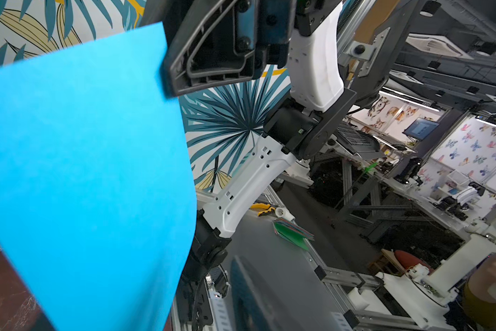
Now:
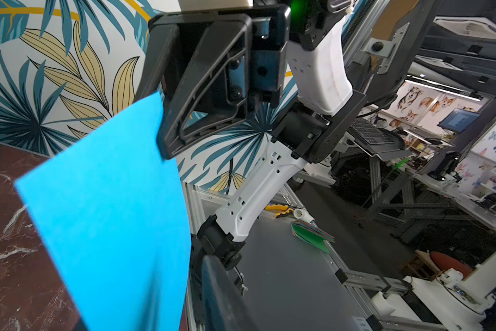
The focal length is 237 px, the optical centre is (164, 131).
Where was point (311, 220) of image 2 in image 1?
[291, 218]
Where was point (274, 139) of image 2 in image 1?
[265, 134]
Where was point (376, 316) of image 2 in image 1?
[352, 311]
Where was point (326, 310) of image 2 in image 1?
[307, 306]
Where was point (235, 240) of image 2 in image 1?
[221, 235]
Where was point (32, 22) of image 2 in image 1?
[11, 2]
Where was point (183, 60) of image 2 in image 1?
moved
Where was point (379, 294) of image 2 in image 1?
[355, 289]
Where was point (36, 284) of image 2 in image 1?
[7, 284]
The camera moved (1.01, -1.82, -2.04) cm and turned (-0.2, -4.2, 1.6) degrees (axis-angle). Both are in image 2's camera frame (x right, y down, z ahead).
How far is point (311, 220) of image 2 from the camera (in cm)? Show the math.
Match in image 1: (291, 218)
Lens distortion: small, but non-square pixels can throw off triangulation
Depth by eye ≈ 86.8 cm
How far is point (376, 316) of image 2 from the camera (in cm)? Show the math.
Match in image 1: (352, 311)
Lens distortion: small, but non-square pixels can throw off triangulation
Depth by eye ≈ 61.4 cm
